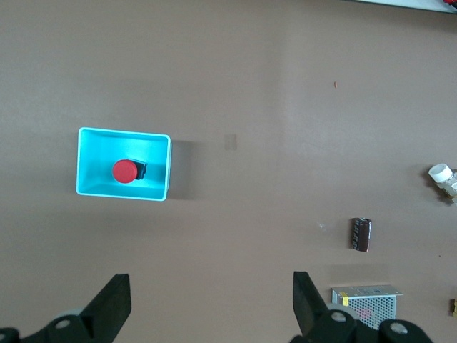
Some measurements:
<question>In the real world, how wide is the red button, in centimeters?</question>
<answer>3.8 cm, roughly.</answer>
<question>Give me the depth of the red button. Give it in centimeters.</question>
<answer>Maybe 43.8 cm.</answer>
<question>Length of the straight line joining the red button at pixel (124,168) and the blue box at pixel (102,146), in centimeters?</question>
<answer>Looks like 10.3 cm.</answer>
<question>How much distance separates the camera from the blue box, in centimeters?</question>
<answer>Roughly 50.6 cm.</answer>
